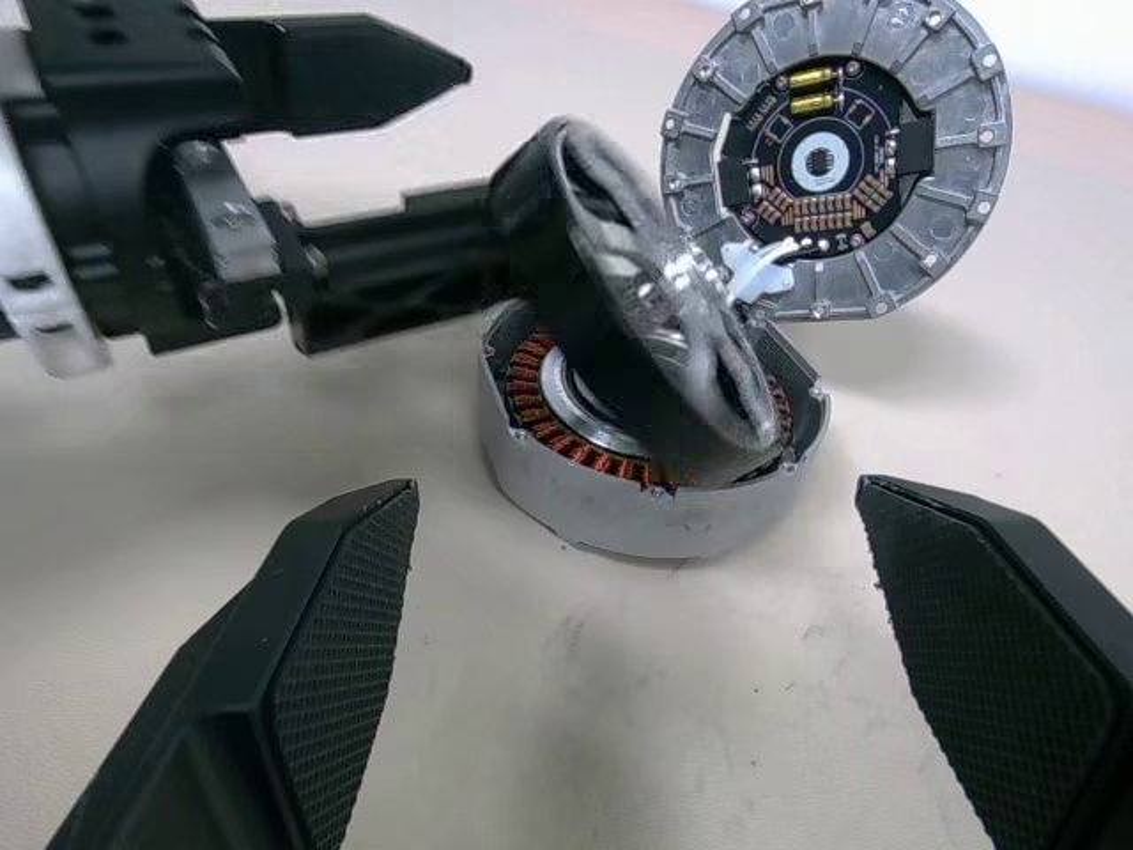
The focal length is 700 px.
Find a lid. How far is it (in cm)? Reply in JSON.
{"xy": [840, 128], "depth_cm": 19.0}
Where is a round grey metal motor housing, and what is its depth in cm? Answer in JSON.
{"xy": [595, 509], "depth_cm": 15.7}
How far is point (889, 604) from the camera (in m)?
0.094
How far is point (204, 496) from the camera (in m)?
0.174
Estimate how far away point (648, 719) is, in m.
0.141
